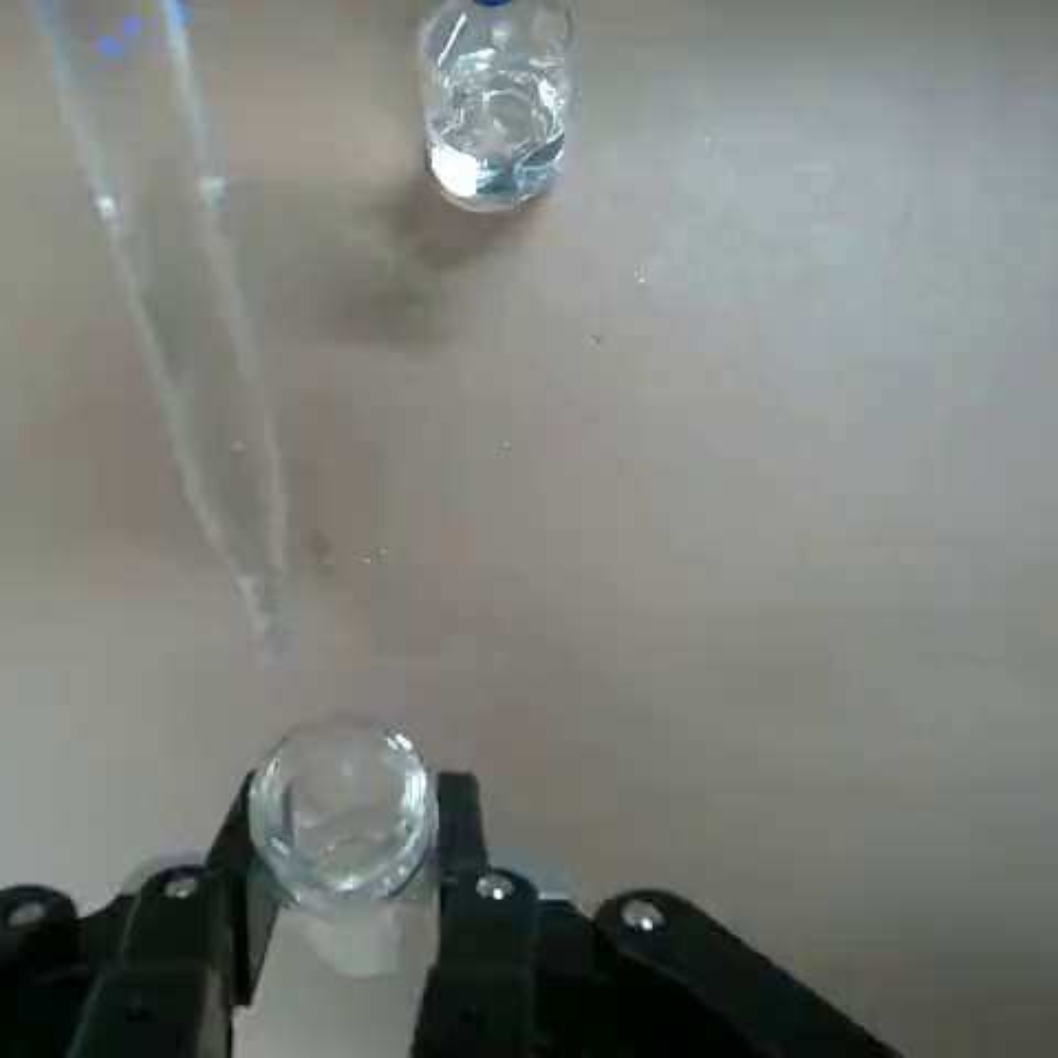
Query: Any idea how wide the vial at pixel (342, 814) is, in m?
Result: 0.028 metres.
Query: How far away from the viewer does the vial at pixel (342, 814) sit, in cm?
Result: 12.9 centimetres.
